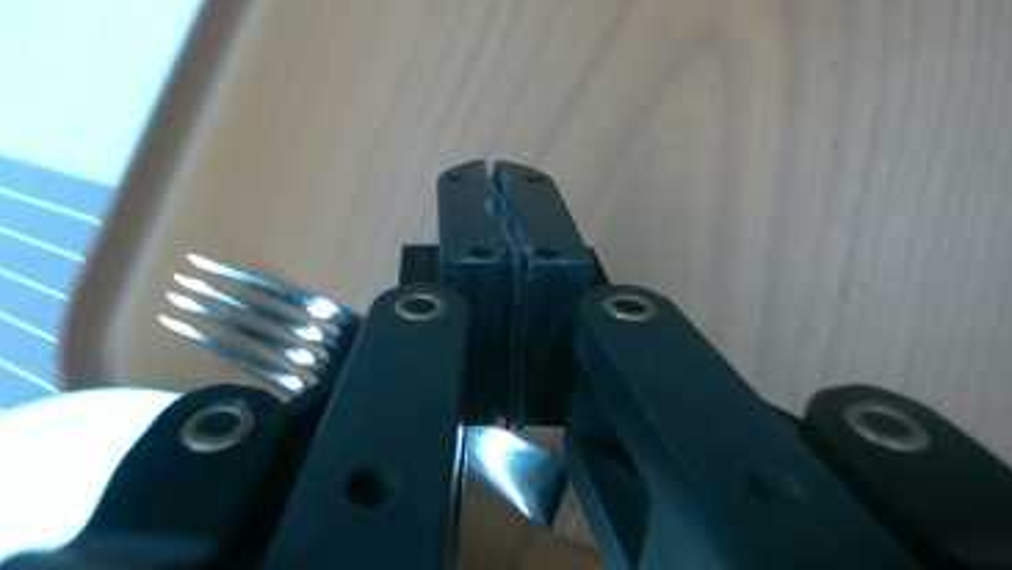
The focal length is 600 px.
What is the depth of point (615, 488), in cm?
7.4
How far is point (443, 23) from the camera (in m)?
0.164
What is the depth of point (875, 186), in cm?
11.7
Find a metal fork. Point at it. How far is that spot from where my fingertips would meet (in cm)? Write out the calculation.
Where the fingertips would meet: at (477, 212), depth: about 10.8 cm
Metal fork: at (272, 327), depth: about 15.3 cm
Forward = object depth - fingertip depth = 15.3 - 10.8 = 4.5 cm
Right of the fingertips: about -5.0 cm
Down from the fingertips: about 2.7 cm
Straight-line distance = sqrt(forward^2 + right^2 + down^2) = sqrt(4.5^2 + (-5.0)^2 + 2.7^2) = 7.2 cm
